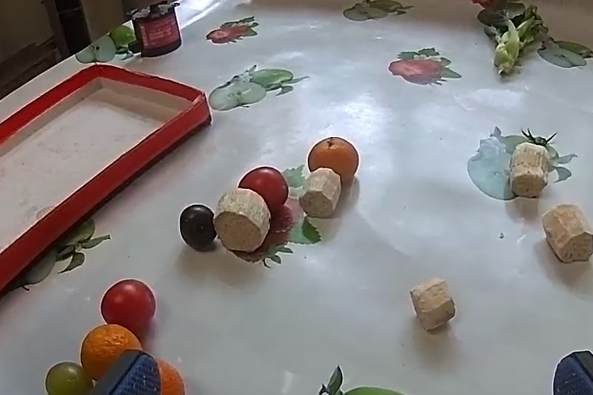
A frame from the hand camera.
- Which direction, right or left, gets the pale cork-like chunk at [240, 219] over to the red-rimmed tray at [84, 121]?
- Left.
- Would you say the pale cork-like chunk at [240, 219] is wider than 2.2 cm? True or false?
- True.
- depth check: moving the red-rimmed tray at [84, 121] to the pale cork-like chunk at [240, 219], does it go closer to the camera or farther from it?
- Closer.
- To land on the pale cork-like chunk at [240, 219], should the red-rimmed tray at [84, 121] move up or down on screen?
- Down.
